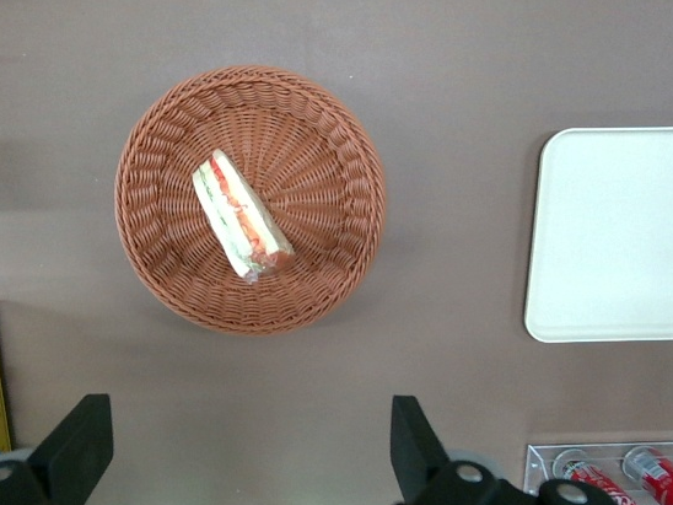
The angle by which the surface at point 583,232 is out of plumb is 90 deg.
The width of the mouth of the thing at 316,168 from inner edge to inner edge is 27 cm.
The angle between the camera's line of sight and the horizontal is 75 deg.
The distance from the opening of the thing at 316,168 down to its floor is 4 cm.
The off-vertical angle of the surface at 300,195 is 89 deg.
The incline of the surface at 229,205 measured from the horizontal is 41 deg.
